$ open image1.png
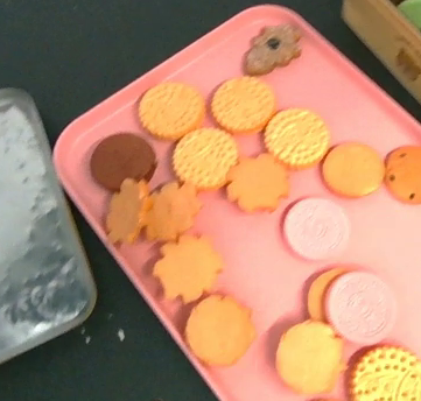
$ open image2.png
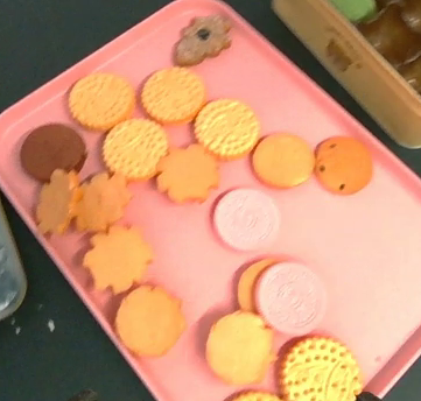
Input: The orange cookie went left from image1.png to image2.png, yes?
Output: yes
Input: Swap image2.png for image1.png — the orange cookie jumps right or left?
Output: right
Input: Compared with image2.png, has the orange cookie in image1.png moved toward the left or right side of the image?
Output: right
